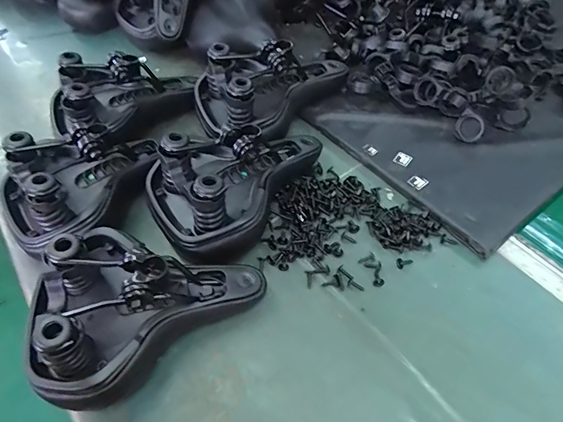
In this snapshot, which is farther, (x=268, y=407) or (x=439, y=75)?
(x=439, y=75)

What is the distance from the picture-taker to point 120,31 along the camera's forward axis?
0.871 meters

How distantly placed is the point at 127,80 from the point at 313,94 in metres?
0.293

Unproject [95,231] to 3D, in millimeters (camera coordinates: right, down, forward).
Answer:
(-218, 24, 473)

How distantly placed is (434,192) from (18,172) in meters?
0.548

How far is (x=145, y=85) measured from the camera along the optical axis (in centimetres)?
68.4

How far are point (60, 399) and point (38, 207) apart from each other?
0.217 m

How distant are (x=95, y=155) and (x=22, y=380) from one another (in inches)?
40.57

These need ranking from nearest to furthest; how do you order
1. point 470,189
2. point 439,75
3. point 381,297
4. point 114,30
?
1. point 381,297
2. point 470,189
3. point 439,75
4. point 114,30

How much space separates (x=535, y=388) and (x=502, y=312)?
0.083 metres

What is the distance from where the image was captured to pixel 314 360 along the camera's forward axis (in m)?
0.445

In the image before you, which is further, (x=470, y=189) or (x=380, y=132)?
(x=380, y=132)

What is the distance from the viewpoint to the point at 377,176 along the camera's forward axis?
58.9cm

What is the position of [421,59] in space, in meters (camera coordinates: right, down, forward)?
(0.227, -0.246, 0.653)

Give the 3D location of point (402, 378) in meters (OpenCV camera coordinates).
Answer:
(0.129, 0.178, 0.429)

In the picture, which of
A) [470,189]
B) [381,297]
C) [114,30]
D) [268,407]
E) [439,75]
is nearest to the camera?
[268,407]

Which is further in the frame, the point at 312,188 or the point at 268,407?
the point at 312,188

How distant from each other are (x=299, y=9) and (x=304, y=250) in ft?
1.868

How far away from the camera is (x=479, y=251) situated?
497 millimetres

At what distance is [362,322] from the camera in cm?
46.7

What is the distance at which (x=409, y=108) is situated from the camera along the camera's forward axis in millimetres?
644

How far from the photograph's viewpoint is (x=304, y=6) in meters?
0.838

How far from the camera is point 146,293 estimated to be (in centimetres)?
38.9
